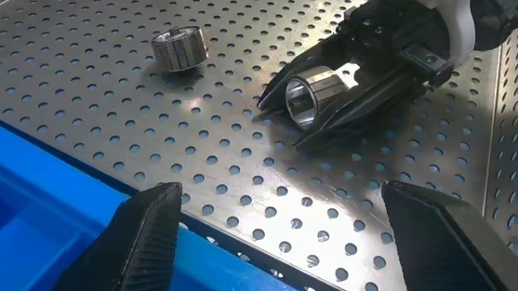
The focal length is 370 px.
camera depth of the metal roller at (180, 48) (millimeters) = 252
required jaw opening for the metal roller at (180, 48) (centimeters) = 3.8
